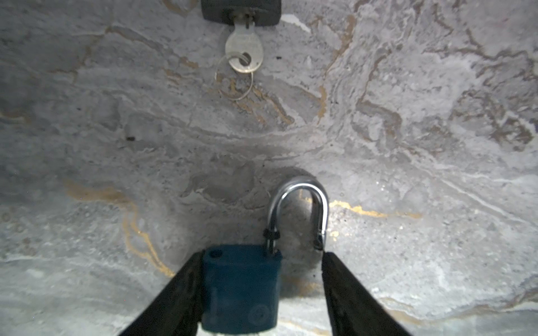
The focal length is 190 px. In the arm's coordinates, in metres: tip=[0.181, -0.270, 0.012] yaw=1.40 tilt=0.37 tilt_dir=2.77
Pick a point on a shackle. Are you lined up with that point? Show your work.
Shackle: pixel (295, 181)
Where the gripper would land: (262, 265)
Gap right in the image ≈ 0.016 m
Gap up in the image ≈ 0.040 m
Image right, in the arm's axes = (cos(yaw), sin(yaw)) = (cos(1.40), sin(1.40)) = (0.170, 0.985)
Image up, in the arm's axes = (-sin(yaw), cos(yaw)) = (-0.985, 0.170)
Move = gap right × image right + gap up × image up = 0.016 × (0.170, 0.985) + 0.040 × (-0.985, 0.170) = (-0.037, 0.023) m
Goal = tip + move = (0.181, -0.270) + (-0.037, 0.023) = (0.144, -0.247) m
Distance to move = √((-0.037)² + 0.023²) = 0.044 m
Lined up (within 0.02 m)? 0.044 ≥ 0.02, so no
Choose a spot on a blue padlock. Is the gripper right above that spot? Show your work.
Blue padlock: pixel (241, 290)
Where the gripper would land: (262, 265)
Gap right in the image ≈ -0.010 m
Gap up in the image ≈ -0.003 m
Image right, in the arm's axes = (cos(yaw), sin(yaw)) = (cos(1.40), sin(1.40)) = (0.170, 0.985)
Image up, in the arm's axes = (-sin(yaw), cos(yaw)) = (-0.985, 0.170)
Move = gap right × image right + gap up × image up = -0.010 × (0.170, 0.985) + (-0.003) × (-0.985, 0.170) = (0.001, -0.010) m
Goal = tip + move = (0.181, -0.270) + (0.001, -0.010) = (0.182, -0.280) m
Distance to move = √(0.001² + (-0.010)²) = 0.010 m
Lined up (within 0.02 m)? 0.010 < 0.02, so yes
